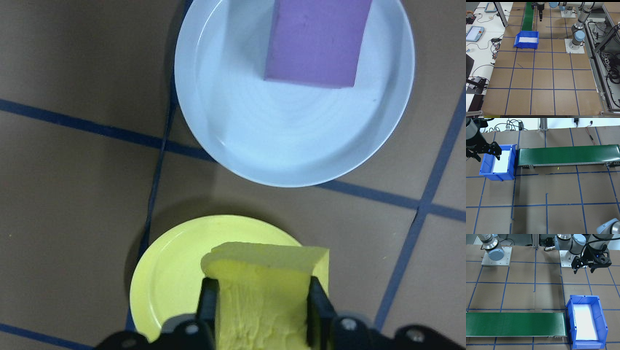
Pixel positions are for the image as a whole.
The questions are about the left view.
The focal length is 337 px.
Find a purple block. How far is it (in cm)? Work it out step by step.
Position in the image: (316, 36)
Edge pixels: (271, 33), (360, 45)
Apparent size = sqrt((360 - 271)**2 + (45 - 33)**2) = 90 px
Physical size ~ 5.9 cm
Distance from the camera = focal length * physical size / apparent size = 337 * 5.9 / 90 = 22.1 cm
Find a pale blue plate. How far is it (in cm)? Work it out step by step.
Position in the image: (291, 138)
Edge pixels: (178, 93), (409, 93)
Apparent size = 409 - 178 = 231 px
Physical size ~ 18.9 cm
Distance from the camera = focal length * physical size / apparent size = 337 * 18.9 / 231 = 27.6 cm
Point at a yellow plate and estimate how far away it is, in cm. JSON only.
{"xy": [165, 280], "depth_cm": 33.2}
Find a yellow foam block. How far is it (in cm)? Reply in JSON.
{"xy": [265, 280], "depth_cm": 14.6}
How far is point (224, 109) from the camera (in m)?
0.291
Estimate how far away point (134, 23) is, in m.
0.283
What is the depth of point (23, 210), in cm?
32.8
